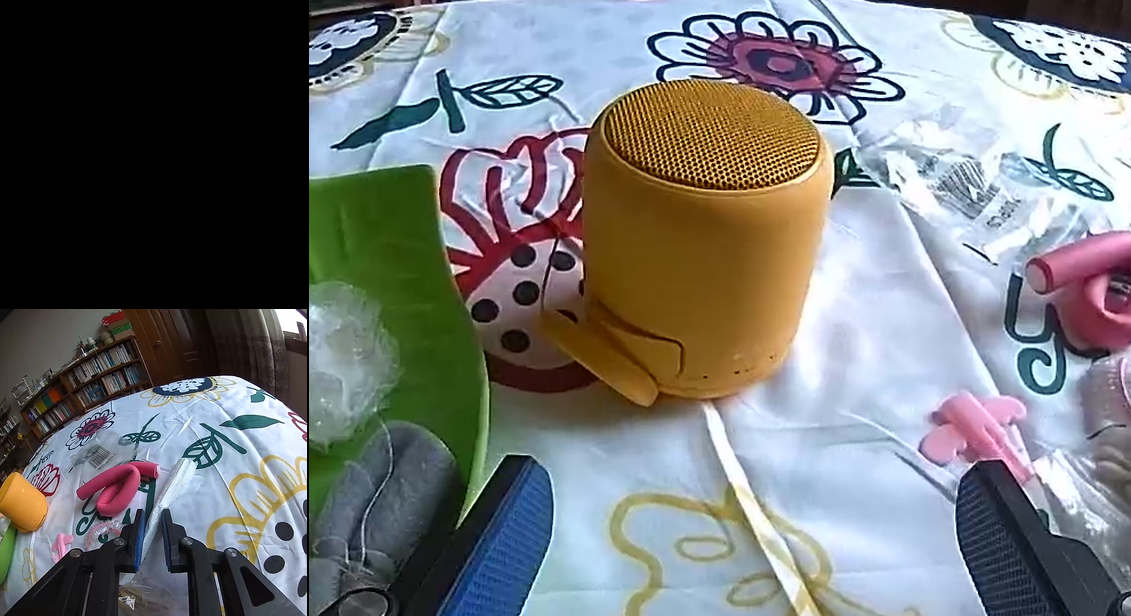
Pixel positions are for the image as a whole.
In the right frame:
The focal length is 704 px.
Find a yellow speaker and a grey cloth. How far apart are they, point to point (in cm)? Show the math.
Yellow speaker: at (705, 238), depth: about 17.4 cm
Grey cloth: at (373, 513), depth: about 14.1 cm
Offset across the image: about 10.1 cm
Depth offset = 17.4 - 14.1 = 3.3 cm
Straight-line distance = sqrt(offset across the image^2 + depth offset^2) = sqrt(10.1^2 + 3.3^2) = 10.6 cm
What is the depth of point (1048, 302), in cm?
27.4
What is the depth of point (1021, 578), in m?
0.086
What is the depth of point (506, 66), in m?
0.395
